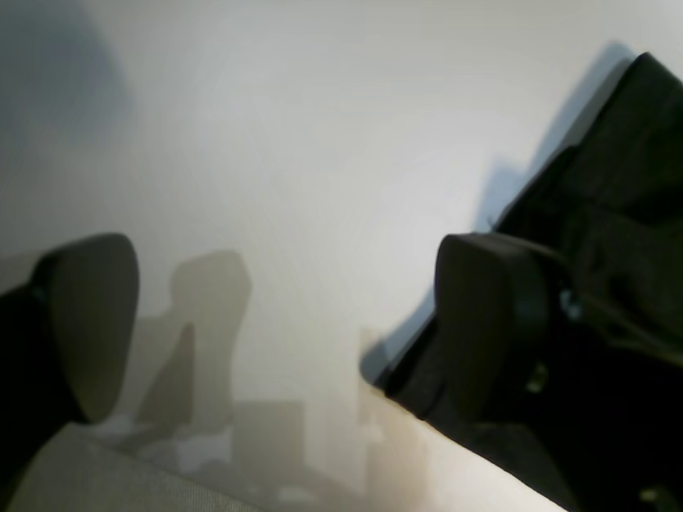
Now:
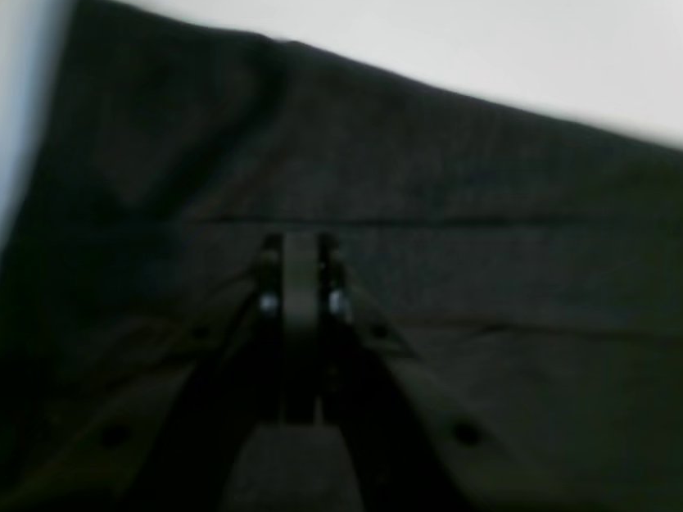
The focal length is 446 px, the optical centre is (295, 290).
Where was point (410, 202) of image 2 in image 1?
out of view
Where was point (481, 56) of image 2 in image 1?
out of view
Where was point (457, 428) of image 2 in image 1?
on the gripper
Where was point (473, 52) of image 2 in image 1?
out of view
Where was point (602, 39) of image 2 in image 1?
out of view
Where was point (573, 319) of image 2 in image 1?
out of view
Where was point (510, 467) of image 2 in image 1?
on the gripper
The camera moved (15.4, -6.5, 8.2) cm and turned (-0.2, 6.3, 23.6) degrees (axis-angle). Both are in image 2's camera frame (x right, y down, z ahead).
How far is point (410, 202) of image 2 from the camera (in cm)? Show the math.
Match in image 1: out of view, so can't triangulate
Estimated depth ≈ 16.8 cm
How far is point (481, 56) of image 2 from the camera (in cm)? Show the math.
Match in image 1: out of view, so can't triangulate
Estimated depth ≈ 17.4 cm
